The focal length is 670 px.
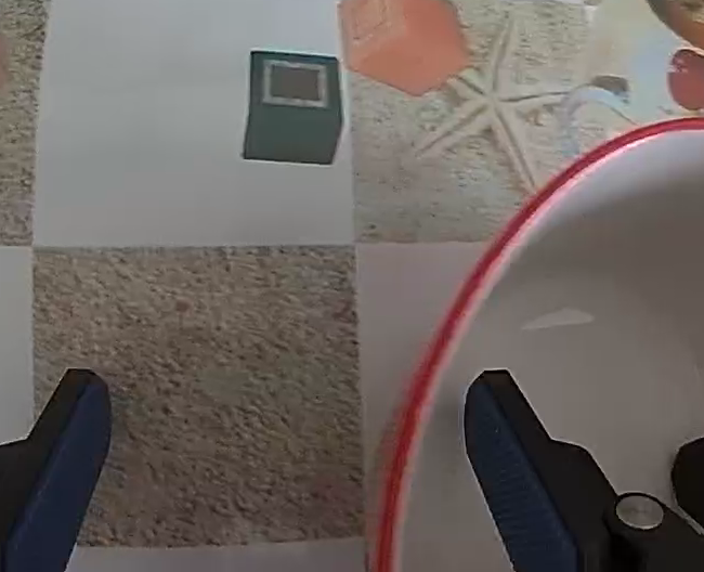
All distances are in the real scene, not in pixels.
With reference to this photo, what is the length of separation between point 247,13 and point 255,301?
6.4 cm

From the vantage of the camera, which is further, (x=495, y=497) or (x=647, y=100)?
(x=647, y=100)

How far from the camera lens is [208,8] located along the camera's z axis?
13.7 centimetres

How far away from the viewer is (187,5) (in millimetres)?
136

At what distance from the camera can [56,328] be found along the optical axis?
0.124m

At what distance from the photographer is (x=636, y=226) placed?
0.118m

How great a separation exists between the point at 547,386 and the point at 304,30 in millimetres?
97

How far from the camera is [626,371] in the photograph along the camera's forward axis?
14.3cm

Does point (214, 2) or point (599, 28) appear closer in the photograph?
point (214, 2)

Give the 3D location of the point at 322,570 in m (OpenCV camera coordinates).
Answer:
(-0.005, 0.060, 0.130)

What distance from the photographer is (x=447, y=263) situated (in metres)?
0.142

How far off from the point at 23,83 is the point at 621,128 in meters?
0.144

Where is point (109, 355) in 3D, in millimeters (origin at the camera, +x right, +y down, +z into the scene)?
(-48, 15, 125)

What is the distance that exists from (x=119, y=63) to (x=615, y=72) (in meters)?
0.123

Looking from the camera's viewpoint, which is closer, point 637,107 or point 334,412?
point 334,412

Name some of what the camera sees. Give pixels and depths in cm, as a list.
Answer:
- red-rimmed bowl (698, 333): 13.4 cm
- tabletop (199, 333): 13.0 cm

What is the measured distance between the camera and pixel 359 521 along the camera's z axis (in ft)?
0.437

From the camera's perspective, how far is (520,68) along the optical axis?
15.2 centimetres
